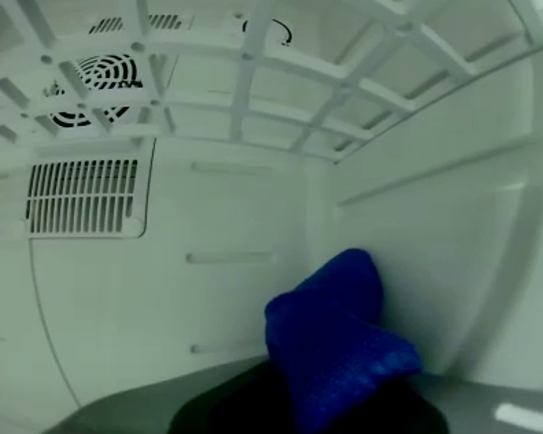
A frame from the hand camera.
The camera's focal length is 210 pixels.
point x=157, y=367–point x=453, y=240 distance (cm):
17.4
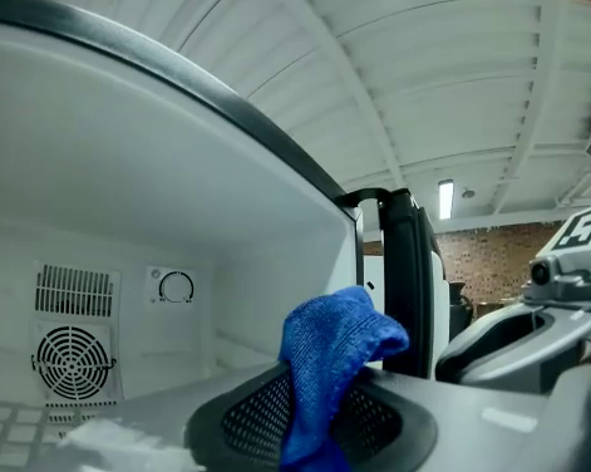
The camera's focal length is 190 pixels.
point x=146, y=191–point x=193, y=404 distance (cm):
11.3
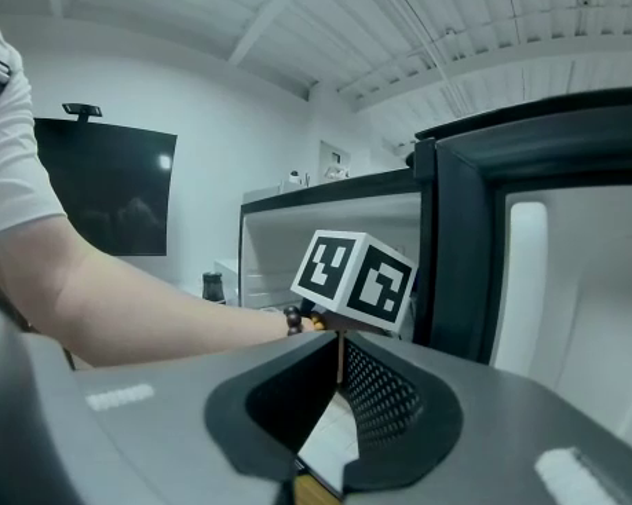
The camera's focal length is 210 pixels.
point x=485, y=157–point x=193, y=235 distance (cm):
178.0
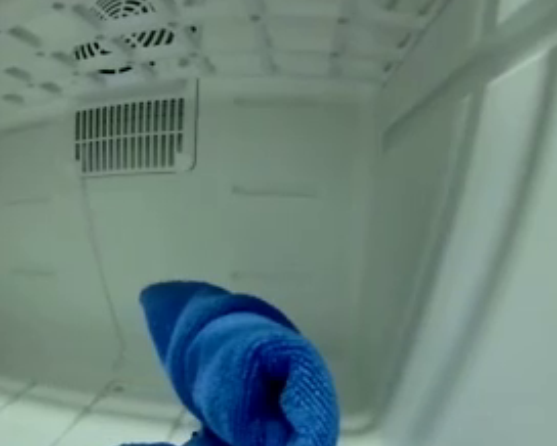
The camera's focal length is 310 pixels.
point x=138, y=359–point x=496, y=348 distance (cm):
24.4
